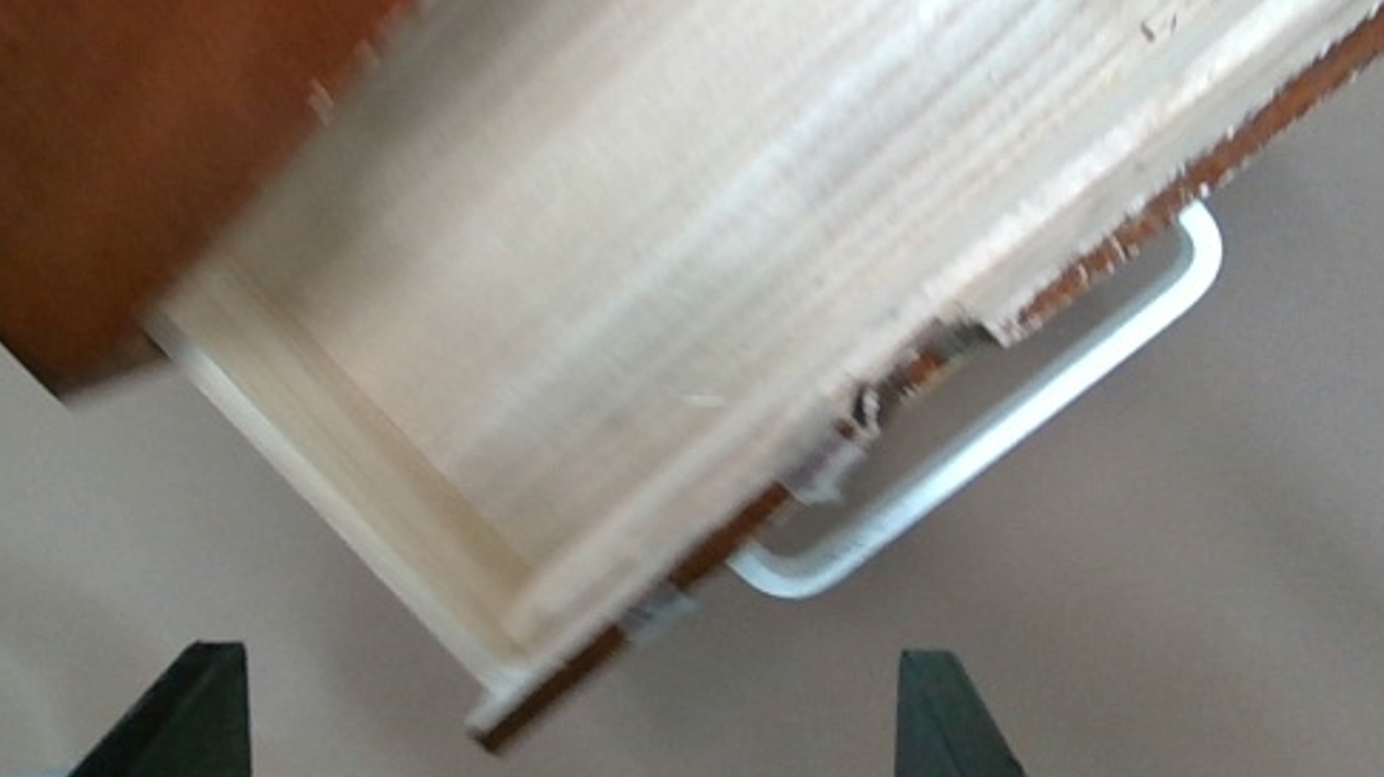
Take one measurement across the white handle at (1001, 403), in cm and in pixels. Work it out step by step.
True size ≈ 16.3 cm
Opposite edges: (757, 591), (1220, 235)
Size in pixels = √((1220 - 757)² + (591 - 235)²) = 584 px
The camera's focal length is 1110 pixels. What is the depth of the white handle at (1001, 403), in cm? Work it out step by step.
Depth = focal length · true size / size in pixels = 1110 · 16.3 / 584 = 31.0 cm
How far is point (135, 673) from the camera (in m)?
0.555
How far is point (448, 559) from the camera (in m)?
0.342
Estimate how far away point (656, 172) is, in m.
0.342
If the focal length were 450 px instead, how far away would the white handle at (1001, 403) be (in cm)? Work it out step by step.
Depth = focal length · true size / size in pixels = 450 · 16.3 / 584 = 12.6 cm
